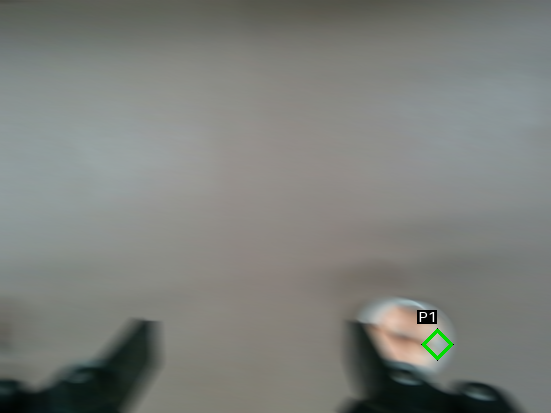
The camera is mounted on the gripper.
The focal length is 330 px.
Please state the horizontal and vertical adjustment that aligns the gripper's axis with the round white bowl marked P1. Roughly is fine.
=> 10 inches right and 7 inches down
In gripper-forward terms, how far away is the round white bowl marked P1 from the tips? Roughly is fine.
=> ~12 inches
